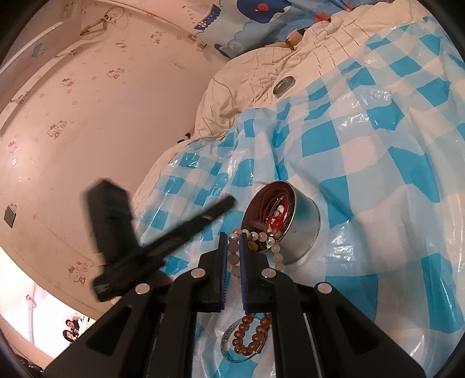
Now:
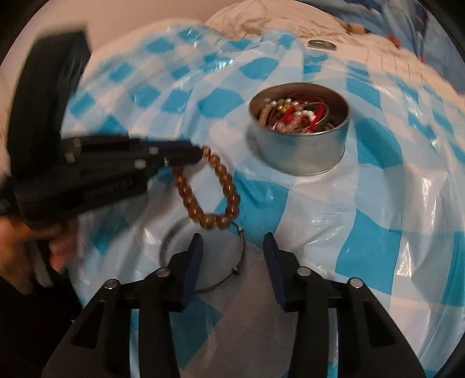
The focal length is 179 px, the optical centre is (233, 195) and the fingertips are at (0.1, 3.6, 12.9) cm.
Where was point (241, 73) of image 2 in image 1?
[235, 187]
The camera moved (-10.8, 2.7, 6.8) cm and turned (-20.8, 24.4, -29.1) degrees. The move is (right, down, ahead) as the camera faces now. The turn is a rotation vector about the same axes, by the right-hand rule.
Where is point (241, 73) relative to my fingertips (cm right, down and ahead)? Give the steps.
Same point in image 1: (235, 187)
Lens distortion: significant, but it mostly cancels in the depth
With the camera's turn undone = (235, 187) rotated by (20.8, -24.4, 29.1) degrees = (177, 97)
Shift in x = 177 - 241 = -64 px
Pixels from centre = 177 - 233 = -56 px
Depth = (focal length * move right - pixels from centre * move ahead) / shift = (179 * (-10.8) - (-56) * 6.8) / (-64) = (-1933.2 - (-380.8)) / (-64) = -1552.4 / (-64) = 24.3 cm
Right of the camera: about 1.3 cm
Down from the camera: about -19.8 cm
Offset = (right, down, depth) - fingertips = (1.3, -19.8, 24.3) - (0.1, 3.6, 12.9) = (1.2, -23.4, 11.4) cm
Between the fingers? no
